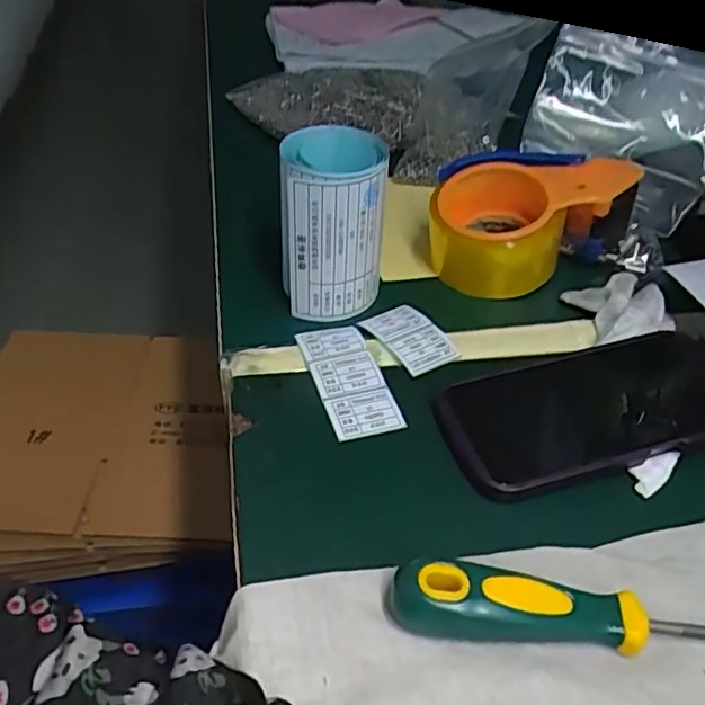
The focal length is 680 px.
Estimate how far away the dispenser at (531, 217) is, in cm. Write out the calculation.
Edges: (434, 190), (638, 182)
Actual span: about 14.9 cm
Span in pixels = sqrt((638 - 434)^2 + (190 - 182)^2) = 204 px
Distance from the camera = focal length * actual span / span in pixels = 680 * 14.9 / 204 = 49.7 cm
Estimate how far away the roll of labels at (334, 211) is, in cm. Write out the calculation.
Edges: (334, 124), (334, 322)
Actual span: about 13.1 cm
Span in pixels = 322 - 124 = 198 px
Distance from the camera = focal length * actual span / span in pixels = 680 * 13.1 / 198 = 45.0 cm
